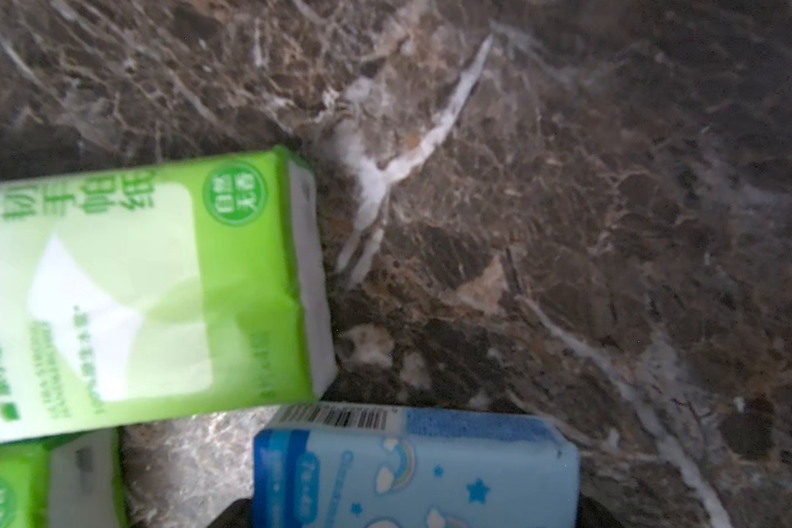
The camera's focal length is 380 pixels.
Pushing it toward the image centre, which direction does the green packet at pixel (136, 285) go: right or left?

right

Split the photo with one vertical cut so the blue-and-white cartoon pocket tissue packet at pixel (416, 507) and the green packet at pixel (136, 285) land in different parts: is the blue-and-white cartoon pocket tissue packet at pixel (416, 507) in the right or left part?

right

